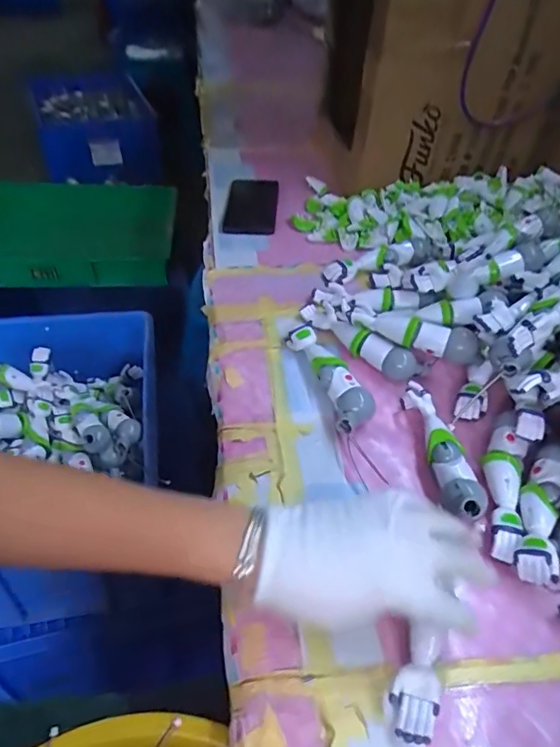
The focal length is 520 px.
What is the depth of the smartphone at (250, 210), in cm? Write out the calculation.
Edges: (225, 207), (277, 207)
True span across the line of sight ≈ 8.0 cm
Apparent span = 277 - 225 = 52 px
Depth = focal length * true span / apparent span = 520 * 8.0 / 52 = 80.0 cm
